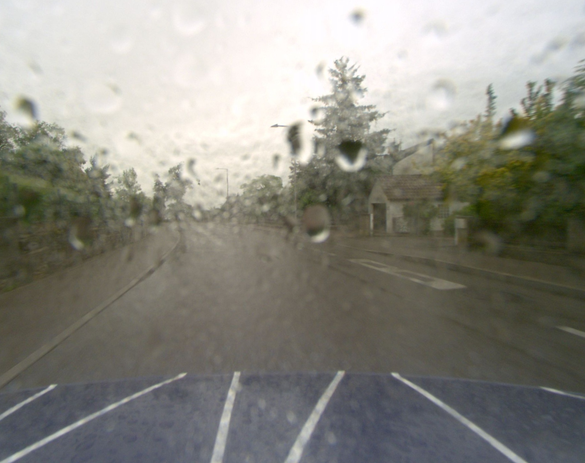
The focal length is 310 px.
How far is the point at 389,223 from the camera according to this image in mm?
22576

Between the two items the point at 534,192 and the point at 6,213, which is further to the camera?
the point at 534,192

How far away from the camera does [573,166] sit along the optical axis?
914cm

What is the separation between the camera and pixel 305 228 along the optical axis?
24.8m

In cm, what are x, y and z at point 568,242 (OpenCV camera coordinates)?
(680, 26, 926)

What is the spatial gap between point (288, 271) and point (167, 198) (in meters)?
64.0

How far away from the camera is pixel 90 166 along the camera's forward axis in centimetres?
4526

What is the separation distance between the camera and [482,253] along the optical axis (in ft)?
36.9

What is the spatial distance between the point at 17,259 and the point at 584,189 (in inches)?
531

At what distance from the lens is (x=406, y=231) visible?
74.3 feet

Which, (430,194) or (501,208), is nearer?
(501,208)

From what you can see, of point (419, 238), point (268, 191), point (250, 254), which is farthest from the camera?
point (268, 191)

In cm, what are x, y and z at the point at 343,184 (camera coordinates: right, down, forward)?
(346, -355, 2392)

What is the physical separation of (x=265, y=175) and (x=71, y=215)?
39891 mm

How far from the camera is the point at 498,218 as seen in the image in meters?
10.7

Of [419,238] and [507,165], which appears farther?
[419,238]

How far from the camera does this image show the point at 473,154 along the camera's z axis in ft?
33.6

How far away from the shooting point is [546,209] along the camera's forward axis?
9367 mm

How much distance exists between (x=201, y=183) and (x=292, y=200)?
47418 millimetres

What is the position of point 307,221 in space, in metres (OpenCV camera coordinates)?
(0.89, -0.84, 25.79)

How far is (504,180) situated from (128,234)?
1577cm

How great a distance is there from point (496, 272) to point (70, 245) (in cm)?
1133

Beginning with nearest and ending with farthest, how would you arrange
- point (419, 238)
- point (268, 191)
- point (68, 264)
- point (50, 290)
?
point (50, 290)
point (68, 264)
point (419, 238)
point (268, 191)
